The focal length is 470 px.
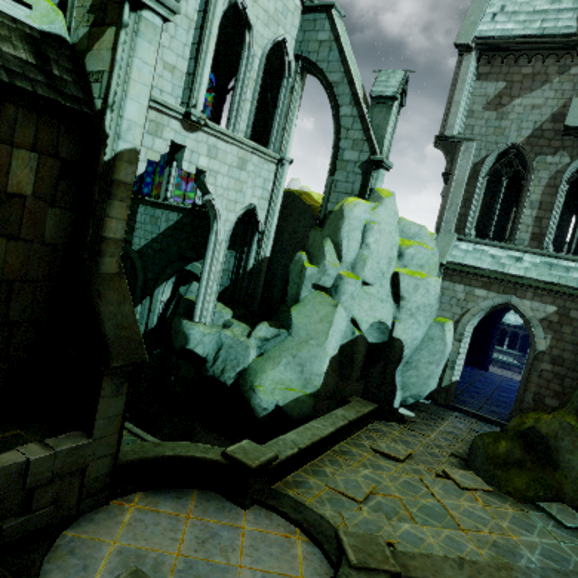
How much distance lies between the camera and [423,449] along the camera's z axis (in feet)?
52.1

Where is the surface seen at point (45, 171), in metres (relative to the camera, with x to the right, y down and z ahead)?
(-4.28, -2.06, 8.21)

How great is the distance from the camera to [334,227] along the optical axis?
17.4 meters

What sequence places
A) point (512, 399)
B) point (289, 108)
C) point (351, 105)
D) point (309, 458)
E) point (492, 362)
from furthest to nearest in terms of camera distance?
point (492, 362) → point (512, 399) → point (289, 108) → point (351, 105) → point (309, 458)

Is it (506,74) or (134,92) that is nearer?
(134,92)

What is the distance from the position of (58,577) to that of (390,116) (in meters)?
17.3

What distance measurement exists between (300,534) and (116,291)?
622cm

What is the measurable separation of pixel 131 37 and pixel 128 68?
0.54 m

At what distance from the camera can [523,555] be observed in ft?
35.4

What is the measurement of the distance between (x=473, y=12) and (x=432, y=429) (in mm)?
18513

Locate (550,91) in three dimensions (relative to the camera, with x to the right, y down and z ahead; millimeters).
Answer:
(10980, -8311, 20168)

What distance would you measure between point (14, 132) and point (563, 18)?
2194 centimetres

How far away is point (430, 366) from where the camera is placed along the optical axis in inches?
748

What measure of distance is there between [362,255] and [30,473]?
12799mm

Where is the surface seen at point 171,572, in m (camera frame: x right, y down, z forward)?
(-2.00, 4.80, 7.99)

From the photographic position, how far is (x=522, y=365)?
4171 cm

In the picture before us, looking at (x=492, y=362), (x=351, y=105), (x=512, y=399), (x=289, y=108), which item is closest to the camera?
(x=351, y=105)

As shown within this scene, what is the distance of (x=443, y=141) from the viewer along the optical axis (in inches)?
876

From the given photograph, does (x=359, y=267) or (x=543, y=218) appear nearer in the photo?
(x=359, y=267)

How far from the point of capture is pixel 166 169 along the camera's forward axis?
78.7ft

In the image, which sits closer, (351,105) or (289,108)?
(351,105)

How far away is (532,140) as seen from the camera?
20472mm

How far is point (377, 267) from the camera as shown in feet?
58.7
